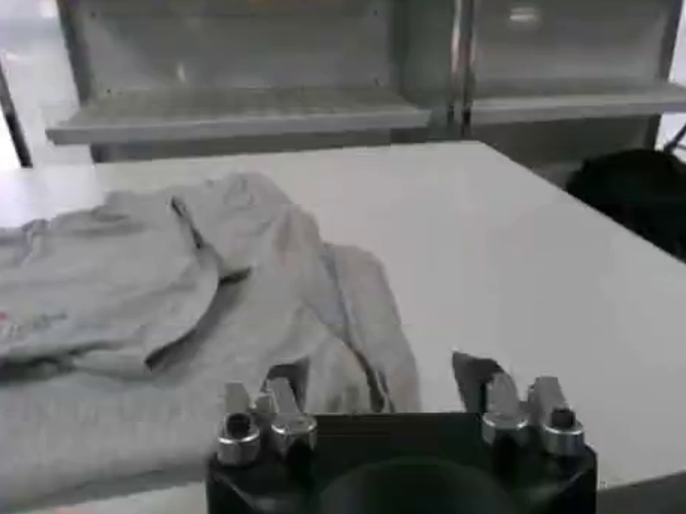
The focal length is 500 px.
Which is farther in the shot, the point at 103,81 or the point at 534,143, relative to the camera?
the point at 534,143

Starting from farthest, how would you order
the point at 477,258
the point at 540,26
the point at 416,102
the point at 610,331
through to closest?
the point at 540,26, the point at 416,102, the point at 477,258, the point at 610,331

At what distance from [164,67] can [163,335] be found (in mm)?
1382

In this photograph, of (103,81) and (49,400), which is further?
(103,81)

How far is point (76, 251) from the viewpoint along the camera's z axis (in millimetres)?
438

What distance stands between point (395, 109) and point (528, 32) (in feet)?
2.12

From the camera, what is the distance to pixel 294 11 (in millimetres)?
1461

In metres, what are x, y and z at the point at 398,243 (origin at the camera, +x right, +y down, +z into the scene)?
(0.051, -0.012, 0.451)

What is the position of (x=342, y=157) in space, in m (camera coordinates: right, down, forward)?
(0.000, -0.140, 0.699)

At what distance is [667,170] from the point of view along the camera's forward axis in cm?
137.1

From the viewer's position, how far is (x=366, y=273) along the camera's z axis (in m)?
0.39

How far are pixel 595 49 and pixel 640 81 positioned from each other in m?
0.20

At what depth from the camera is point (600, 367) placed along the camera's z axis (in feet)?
0.95

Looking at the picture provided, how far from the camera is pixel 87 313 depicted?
1.103ft

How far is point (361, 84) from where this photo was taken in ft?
5.19

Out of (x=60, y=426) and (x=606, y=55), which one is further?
(x=606, y=55)

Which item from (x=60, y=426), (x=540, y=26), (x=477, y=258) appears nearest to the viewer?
(x=60, y=426)

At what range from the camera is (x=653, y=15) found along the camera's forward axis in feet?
5.30

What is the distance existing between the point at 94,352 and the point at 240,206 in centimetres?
24.3

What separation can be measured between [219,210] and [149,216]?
0.06 metres

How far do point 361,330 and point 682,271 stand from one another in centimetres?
27.8

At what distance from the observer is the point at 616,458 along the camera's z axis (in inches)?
9.04

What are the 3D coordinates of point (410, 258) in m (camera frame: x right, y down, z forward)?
(0.059, 0.001, 0.423)
